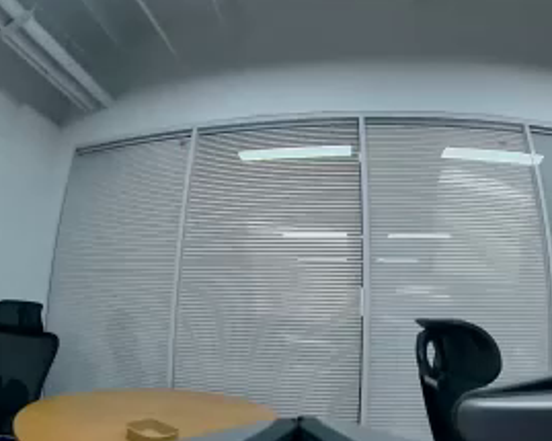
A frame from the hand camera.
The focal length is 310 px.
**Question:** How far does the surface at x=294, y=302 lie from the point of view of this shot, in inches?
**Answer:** 57.9 in

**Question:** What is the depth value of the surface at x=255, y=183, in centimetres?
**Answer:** 171.2 cm

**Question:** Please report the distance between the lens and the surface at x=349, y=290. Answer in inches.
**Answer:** 56.6 in

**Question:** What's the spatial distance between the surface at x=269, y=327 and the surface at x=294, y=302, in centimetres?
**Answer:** 17.4 cm

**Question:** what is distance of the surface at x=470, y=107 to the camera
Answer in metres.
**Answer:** 1.593 m

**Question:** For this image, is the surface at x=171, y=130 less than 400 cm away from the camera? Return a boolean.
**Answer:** True

